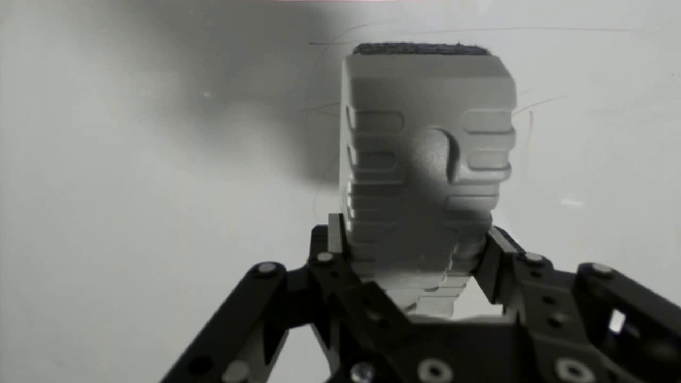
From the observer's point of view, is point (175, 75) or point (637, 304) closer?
point (637, 304)

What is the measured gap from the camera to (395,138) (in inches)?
5.08

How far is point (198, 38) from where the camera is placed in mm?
352

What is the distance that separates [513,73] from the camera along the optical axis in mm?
298

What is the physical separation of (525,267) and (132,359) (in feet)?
1.39

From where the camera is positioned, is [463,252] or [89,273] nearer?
[463,252]

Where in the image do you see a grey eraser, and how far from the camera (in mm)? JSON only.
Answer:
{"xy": [425, 160], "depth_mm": 133}

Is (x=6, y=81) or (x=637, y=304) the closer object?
(x=637, y=304)

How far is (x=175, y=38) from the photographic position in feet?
1.17

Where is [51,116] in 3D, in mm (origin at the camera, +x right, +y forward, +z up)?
(-291, 391, 78)

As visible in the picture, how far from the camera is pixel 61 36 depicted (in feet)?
1.25

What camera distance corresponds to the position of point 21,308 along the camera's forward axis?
42.9 cm

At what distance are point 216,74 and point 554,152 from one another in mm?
291

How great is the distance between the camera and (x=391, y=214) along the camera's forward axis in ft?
0.47

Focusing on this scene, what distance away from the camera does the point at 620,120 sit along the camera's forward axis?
0.29 meters

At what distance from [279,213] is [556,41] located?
26.1 cm

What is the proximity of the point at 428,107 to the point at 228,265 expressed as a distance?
0.974 ft

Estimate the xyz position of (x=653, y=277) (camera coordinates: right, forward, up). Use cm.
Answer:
(23.8, 30.0, -6.4)
